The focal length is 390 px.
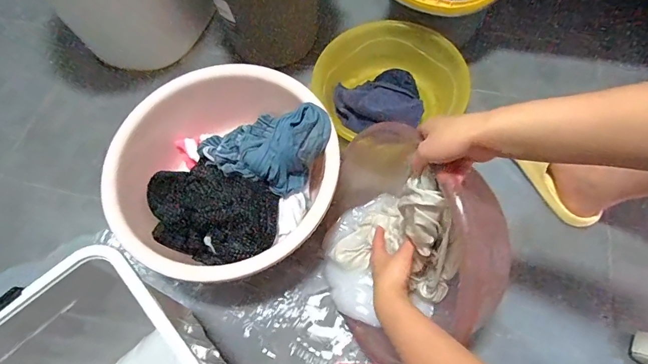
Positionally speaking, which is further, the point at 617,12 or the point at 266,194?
the point at 617,12

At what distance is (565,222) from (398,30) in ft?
1.64

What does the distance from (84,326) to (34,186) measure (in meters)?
0.46

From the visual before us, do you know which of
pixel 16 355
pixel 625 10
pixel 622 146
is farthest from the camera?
pixel 625 10

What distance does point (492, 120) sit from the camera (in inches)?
14.45

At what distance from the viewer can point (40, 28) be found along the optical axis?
0.94m

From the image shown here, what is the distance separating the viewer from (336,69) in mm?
865

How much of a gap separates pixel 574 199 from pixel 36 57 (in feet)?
4.04

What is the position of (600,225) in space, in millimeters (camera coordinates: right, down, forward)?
(496, 79, 695)

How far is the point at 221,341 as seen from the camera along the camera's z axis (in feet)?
2.18

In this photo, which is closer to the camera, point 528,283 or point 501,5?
point 528,283

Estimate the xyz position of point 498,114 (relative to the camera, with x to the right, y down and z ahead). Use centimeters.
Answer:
(16.5, -6.4, 36.6)

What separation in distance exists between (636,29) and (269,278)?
877 millimetres

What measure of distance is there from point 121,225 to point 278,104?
48.5 centimetres

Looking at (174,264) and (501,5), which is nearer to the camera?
(174,264)

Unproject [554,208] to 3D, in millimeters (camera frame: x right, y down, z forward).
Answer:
(433, 49, 727)

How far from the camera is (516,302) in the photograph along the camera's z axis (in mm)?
680

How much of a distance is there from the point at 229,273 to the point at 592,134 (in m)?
0.47

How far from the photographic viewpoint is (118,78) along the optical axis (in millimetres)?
926

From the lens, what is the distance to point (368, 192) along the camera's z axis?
0.76 metres

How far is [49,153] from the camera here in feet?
2.83

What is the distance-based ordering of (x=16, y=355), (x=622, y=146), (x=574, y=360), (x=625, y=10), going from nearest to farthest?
1. (x=622, y=146)
2. (x=16, y=355)
3. (x=574, y=360)
4. (x=625, y=10)

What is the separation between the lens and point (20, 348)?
477 millimetres
